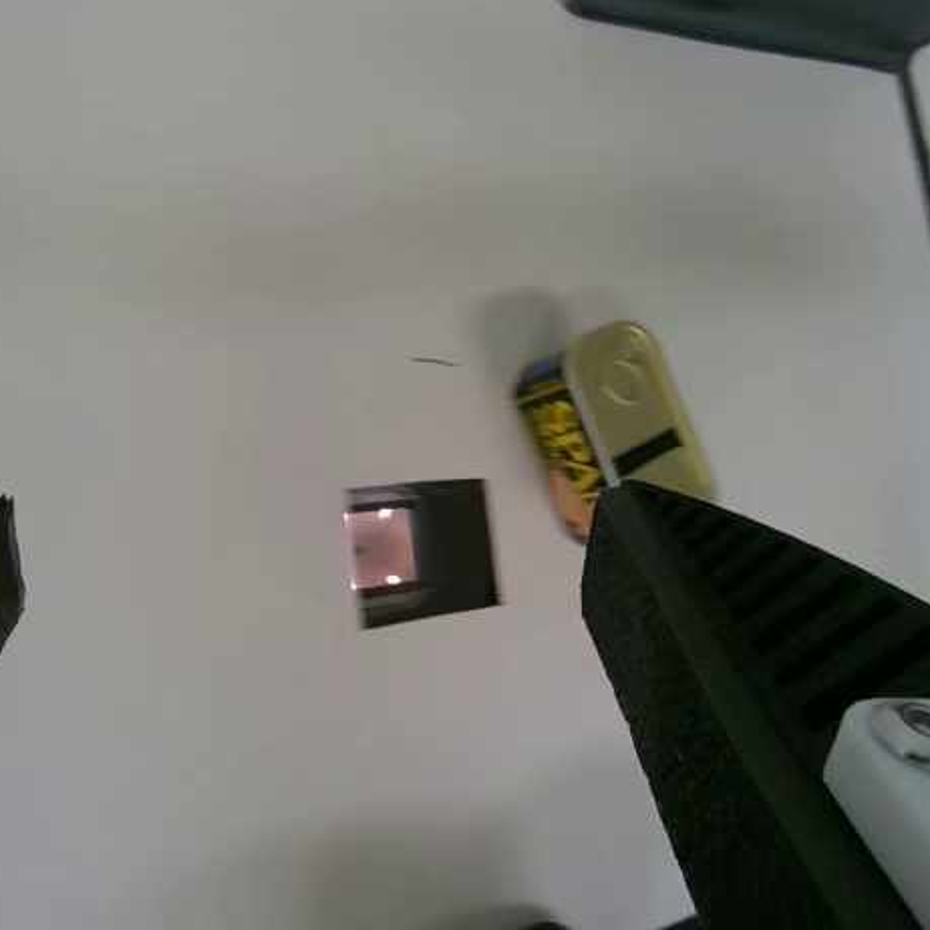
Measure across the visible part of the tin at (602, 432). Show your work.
Actual size ≈ 6.6 cm
Edge pixels: (541, 455), (681, 404)
Size in the image = sqrt((681 - 541)^2 + (455 - 404)^2) = 149 px
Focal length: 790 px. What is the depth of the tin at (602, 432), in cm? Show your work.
Distance = focal length * actual size / size in the image = 790 * 6.6 / 149 = 35.0 cm
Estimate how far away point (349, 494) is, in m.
0.346
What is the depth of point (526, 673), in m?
0.364
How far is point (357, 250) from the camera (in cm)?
36.6
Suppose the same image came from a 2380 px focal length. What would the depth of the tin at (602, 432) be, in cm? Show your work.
Distance = focal length * actual size / size in the image = 2380 * 6.6 / 149 = 105.4 cm
